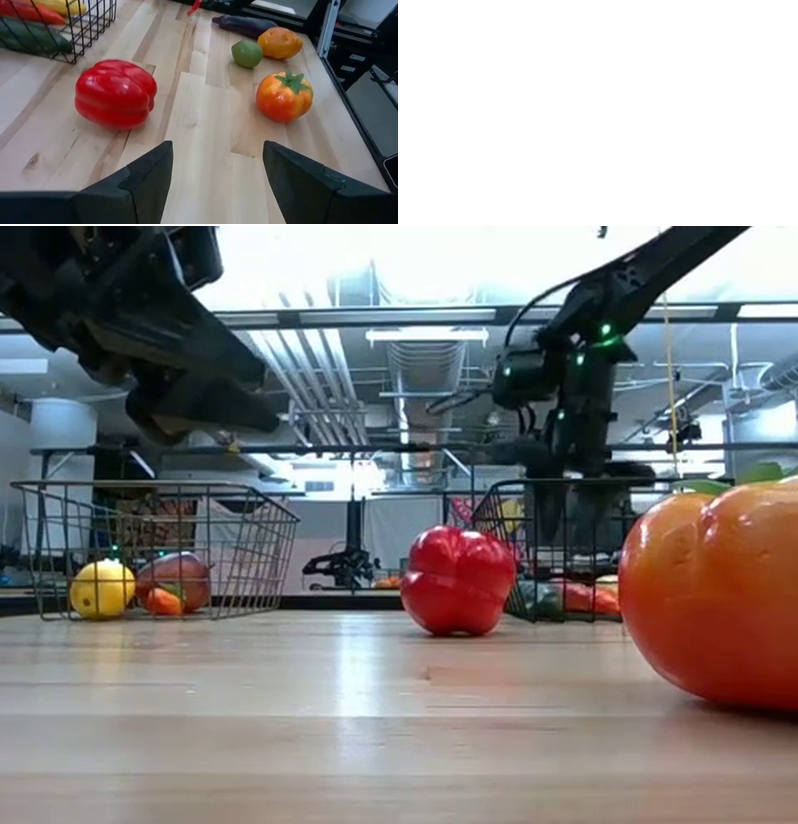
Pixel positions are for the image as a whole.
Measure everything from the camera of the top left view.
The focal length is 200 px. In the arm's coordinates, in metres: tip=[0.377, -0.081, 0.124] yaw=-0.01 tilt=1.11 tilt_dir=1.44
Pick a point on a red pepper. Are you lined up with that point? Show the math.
Red pepper: at (116, 93)
Spot straight below the gripper: (181, 218)
Offset right in the picture: about -0.084 m
Offset up in the picture: about 0.095 m
Picture right, in the arm's axes = (cos(yaw), sin(yaw)) = (cos(-0.01), sin(-0.01)) = (1.000, -0.010)
Picture up, in the arm's axes = (-sin(yaw), cos(yaw)) = (0.010, 1.000)
Move = offset right * picture right + offset up * picture up = -0.084 * (1.000, -0.010) + 0.095 * (0.010, 1.000) = (-0.083, 0.096) m
New position = tip + move = (0.377, -0.081) + (-0.083, 0.096) = (0.294, 0.015) m
Distance to move = sqrt((-0.083)^2 + 0.096^2) = 0.127 m
Lined up (within 0.02 m)? 0.127 >= 0.02, so no
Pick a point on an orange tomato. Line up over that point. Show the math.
Orange tomato: at (284, 96)
Spot straight below the gripper: (181, 218)
Offset right in the picture: about 0.125 m
Offset up in the picture: about 0.148 m
Picture right, in the arm's axes = (cos(yaw), sin(yaw)) = (cos(-0.01), sin(-0.01)) = (1.000, -0.010)
Picture up, in the arm's axes = (-sin(yaw), cos(yaw)) = (0.010, 1.000)
Move = offset right * picture right + offset up * picture up = 0.125 * (1.000, -0.010) + 0.148 * (0.010, 1.000) = (0.126, 0.147) m
New position = tip + move = (0.377, -0.081) + (0.126, 0.147) = (0.503, 0.066) m
Distance to move = sqrt(0.126^2 + 0.147^2) = 0.194 m
Lined up before moving (within 0.02 m)? 0.194 >= 0.02, so no
